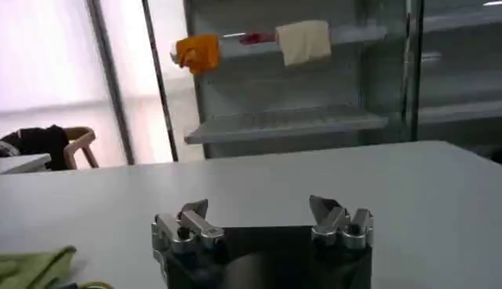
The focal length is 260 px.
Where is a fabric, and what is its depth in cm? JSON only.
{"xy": [303, 36], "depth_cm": 104.1}
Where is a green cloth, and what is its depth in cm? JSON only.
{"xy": [32, 270], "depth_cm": 28.6}
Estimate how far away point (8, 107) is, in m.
1.983
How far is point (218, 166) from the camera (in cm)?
58.9
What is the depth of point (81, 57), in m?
1.805
